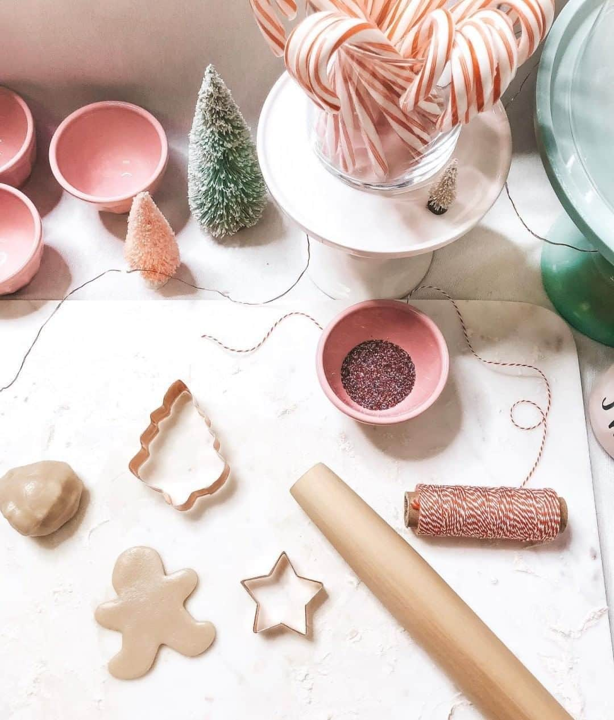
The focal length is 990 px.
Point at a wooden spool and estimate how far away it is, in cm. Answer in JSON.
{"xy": [415, 510], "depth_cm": 72.4}
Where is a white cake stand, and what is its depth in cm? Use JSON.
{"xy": [372, 219], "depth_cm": 68.3}
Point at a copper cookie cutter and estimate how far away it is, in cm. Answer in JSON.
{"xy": [154, 433], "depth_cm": 76.5}
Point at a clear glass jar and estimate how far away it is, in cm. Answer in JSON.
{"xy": [380, 125], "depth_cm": 63.3}
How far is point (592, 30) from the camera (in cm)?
64.6
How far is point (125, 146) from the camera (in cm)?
83.2
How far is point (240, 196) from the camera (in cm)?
78.5
